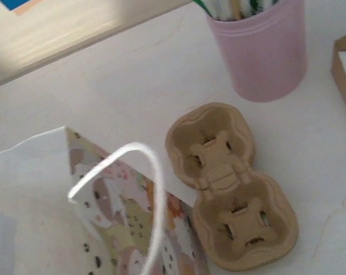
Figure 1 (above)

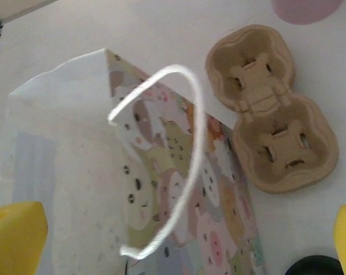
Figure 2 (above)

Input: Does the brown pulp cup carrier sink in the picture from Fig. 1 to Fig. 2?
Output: no
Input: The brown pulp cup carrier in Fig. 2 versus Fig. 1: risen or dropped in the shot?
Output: risen
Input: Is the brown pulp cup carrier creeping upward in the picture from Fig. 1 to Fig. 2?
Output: yes
